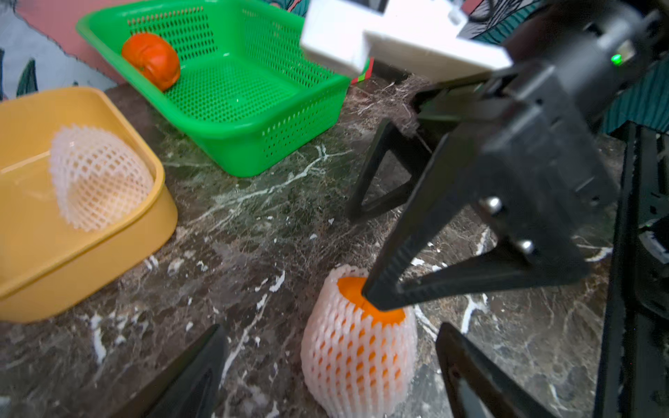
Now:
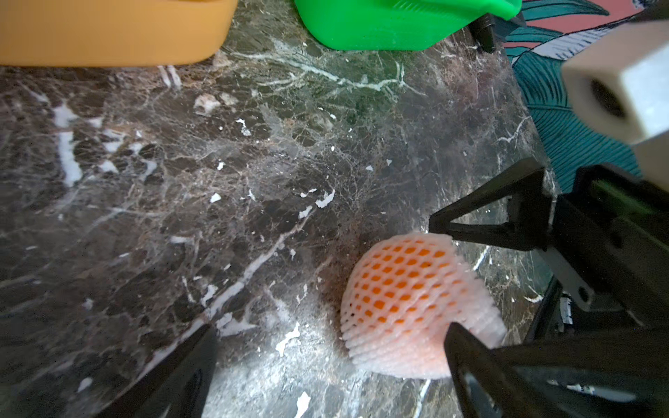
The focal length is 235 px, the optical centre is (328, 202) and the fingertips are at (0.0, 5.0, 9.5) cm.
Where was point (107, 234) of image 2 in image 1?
[122, 385]
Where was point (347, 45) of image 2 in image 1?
[266, 165]
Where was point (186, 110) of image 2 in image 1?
[163, 277]
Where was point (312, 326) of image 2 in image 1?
[290, 400]
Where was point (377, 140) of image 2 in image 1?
[315, 211]
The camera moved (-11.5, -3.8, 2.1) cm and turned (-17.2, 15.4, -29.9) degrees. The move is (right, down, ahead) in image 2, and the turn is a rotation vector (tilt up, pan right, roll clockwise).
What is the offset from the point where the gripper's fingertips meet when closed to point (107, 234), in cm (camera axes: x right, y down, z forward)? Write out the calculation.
In image 1: (122, 385)
Lens distortion: small
With the camera's turn undone = (122, 385) rotated by (17.2, -15.4, 29.9) degrees = (-57, 174)
Parallax in x = -57 − 107 = -164 px
Pixels from centre = -57 − 328 = -385 px
Depth = (focal length × move right − pixels from centre × move ahead) / parallax = (235 × (-11.5) − (-385) × 2.1) / (-164) = (-2702.5 − (-808.5)) / (-164) = -1894 / (-164) = 11.5 cm
Right of the camera = (x − centre x) × depth / focal length = (107 − 328) × 11.5 / 235 = -10.8 cm
Down from the camera = (y − centre y) × depth / focal length = (234 − 202) × 11.5 / 235 = 1.6 cm
From the fingertips = (right, down, depth) − fingertips = (-10.8, 1.6, 11.5) − (0.0, 5.0, 9.5) = (-10.8, -3.4, 2.0) cm
Would the fingertips close on that exact spot? no
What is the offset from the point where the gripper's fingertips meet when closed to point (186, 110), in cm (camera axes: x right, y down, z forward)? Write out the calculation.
In image 1: (163, 277)
Lens distortion: small
With the camera's turn undone = (163, 277) rotated by (17.2, -15.4, 29.9) degrees = (42, 80)
Parallax in x = 42 − 186 = -144 px
Pixels from centre = 42 − 328 = -286 px
Depth = (focal length × move right − pixels from centre × move ahead) / parallax = (235 × (-11.5) − (-286) × 2.1) / (-144) = (-2702.5 − (-600.6)) / (-144) = -2101.9 / (-144) = 14.6 cm
Right of the camera ≈ -8.8 cm
Down from the camera ≈ -5.4 cm
From the fingertips = (right, down, depth) − fingertips = (-8.8, -5.4, 14.6) − (0.0, 5.0, 9.5) = (-8.8, -10.4, 5.1) cm
Would the fingertips close on that exact spot? no
